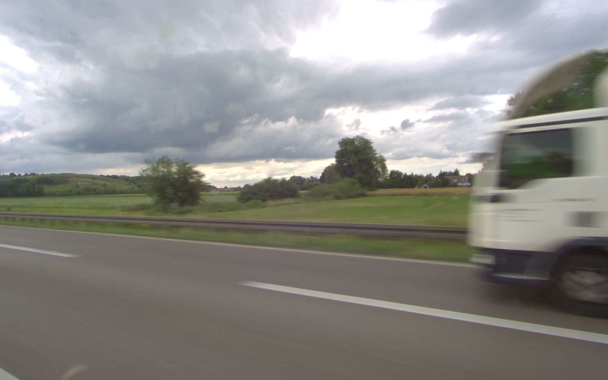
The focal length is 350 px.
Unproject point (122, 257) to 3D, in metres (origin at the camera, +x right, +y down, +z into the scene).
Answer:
(-4.70, 1.68, 8.87)

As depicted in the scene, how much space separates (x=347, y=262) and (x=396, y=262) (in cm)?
111

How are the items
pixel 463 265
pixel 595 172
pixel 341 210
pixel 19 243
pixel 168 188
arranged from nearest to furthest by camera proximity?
pixel 595 172, pixel 463 265, pixel 19 243, pixel 341 210, pixel 168 188

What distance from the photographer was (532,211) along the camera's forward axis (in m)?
4.65

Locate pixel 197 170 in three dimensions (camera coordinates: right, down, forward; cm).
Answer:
(-1565, -273, 5075)

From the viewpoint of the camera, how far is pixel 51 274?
698 centimetres

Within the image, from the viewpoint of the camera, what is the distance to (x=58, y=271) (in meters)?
7.17

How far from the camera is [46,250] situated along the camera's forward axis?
33.6 feet

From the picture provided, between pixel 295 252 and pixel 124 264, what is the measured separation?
14.0 feet

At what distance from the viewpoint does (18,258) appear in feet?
29.0

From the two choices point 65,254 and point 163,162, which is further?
point 163,162

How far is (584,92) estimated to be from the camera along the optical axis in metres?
5.94

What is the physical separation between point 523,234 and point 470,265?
3.30m

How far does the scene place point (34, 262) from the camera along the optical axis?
26.9 feet

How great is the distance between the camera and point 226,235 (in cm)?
1363

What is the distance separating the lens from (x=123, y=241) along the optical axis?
486 inches

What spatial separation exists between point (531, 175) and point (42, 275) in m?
8.84

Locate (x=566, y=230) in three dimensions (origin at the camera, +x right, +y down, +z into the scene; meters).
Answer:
(3.29, 0.49, 4.45)

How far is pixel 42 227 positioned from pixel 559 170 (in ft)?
73.3

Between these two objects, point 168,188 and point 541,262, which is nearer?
point 541,262

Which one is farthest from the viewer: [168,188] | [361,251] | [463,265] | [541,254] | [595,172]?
[168,188]

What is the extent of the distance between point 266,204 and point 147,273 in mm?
50135

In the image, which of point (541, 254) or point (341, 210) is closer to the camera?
point (541, 254)
